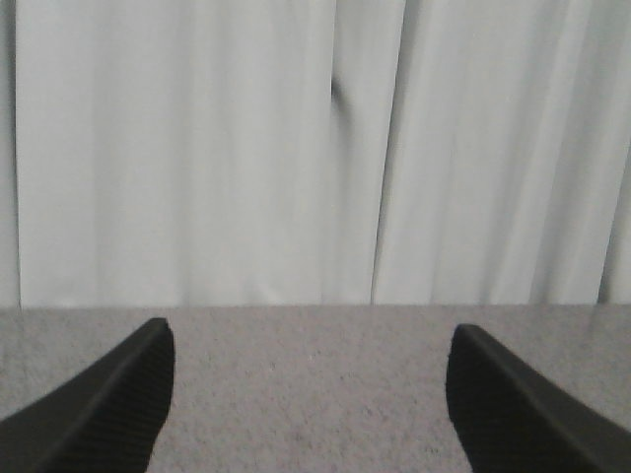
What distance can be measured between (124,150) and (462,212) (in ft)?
1.519

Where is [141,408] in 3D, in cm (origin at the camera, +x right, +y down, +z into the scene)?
(-3.3, 3.6, 9.3)

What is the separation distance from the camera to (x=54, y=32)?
18.70 inches

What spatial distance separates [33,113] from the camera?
498 mm

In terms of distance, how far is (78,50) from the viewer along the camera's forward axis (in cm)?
48.3

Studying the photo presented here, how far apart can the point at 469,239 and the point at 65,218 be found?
1.763 ft

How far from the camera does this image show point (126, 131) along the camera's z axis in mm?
529

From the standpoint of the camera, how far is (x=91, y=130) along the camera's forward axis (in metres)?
0.510

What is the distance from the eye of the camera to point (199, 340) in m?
0.540

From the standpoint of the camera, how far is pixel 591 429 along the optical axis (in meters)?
0.074

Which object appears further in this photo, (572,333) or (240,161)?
(572,333)

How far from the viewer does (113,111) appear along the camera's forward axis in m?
0.515

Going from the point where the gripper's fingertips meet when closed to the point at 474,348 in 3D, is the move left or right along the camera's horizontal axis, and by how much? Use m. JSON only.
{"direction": "right", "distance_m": 0.033}

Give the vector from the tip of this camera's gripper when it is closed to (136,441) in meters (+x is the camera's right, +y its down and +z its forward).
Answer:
(-0.033, 0.009, -0.024)

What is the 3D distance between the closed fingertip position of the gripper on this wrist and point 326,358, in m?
0.439

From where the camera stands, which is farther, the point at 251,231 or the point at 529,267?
the point at 529,267

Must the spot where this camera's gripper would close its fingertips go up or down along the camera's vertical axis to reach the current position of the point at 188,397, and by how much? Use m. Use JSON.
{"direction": "down", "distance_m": 0.133}

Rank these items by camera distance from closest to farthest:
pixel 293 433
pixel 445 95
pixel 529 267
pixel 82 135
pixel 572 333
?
pixel 293 433
pixel 82 135
pixel 445 95
pixel 572 333
pixel 529 267

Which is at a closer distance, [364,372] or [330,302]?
[364,372]

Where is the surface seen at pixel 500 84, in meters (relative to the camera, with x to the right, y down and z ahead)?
(0.249, -0.179, 0.661)

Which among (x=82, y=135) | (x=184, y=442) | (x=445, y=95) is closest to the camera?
(x=184, y=442)

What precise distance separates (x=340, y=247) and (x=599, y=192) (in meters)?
0.394

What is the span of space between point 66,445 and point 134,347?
1.15 inches

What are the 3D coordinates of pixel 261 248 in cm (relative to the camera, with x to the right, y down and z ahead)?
(-7.0, 4.1, 62.7)

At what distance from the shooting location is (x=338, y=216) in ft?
2.109

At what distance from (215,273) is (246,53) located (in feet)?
0.904

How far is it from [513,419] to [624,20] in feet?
2.455
